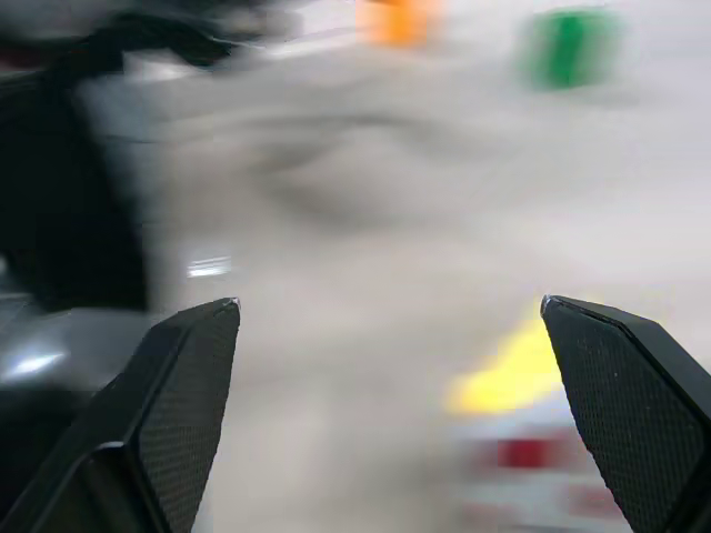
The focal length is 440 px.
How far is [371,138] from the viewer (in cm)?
29.0

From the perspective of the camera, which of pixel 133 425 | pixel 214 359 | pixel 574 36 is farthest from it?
pixel 574 36

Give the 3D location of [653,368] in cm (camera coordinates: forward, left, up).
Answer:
(6.7, -4.7, -1.6)

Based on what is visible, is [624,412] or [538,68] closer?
[624,412]

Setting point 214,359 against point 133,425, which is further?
point 214,359

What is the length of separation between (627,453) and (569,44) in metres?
0.296

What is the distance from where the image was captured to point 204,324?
0.080 metres

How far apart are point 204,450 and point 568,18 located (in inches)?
13.02

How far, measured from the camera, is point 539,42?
0.296 meters

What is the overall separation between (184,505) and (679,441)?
73 millimetres

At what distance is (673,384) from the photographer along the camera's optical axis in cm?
6.3

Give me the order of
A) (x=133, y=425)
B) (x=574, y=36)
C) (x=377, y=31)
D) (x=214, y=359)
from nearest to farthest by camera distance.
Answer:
(x=133, y=425)
(x=214, y=359)
(x=574, y=36)
(x=377, y=31)

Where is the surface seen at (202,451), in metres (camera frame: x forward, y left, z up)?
(0.076, 0.026, -0.032)

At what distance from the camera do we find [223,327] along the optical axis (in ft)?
0.299

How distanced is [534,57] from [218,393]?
1.143ft

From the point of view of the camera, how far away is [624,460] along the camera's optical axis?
0.238ft

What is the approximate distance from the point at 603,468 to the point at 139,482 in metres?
0.077

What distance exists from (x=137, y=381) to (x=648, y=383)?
0.253 ft

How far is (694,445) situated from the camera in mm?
58

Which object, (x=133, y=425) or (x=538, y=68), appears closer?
(x=133, y=425)

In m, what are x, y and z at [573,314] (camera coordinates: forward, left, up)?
(0.088, -0.045, -0.010)

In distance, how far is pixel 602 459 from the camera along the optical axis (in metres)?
0.079

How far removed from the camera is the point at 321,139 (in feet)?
0.967
